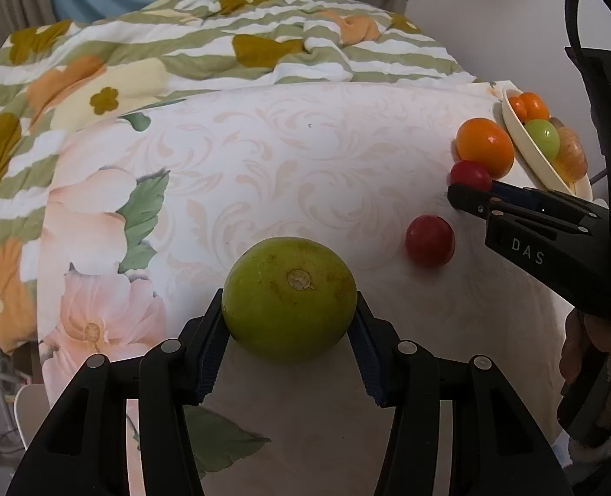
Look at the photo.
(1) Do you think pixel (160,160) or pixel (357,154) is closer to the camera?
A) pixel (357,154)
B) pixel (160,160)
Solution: B
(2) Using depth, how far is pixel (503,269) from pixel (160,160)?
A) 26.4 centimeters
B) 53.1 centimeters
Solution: A
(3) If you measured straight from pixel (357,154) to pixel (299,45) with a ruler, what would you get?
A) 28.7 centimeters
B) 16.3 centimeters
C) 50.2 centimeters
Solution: C
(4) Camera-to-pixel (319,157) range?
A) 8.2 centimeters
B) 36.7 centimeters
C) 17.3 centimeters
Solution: C
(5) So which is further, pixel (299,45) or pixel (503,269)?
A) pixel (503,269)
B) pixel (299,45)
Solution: B
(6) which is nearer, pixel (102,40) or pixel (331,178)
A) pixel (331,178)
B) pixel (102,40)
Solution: A
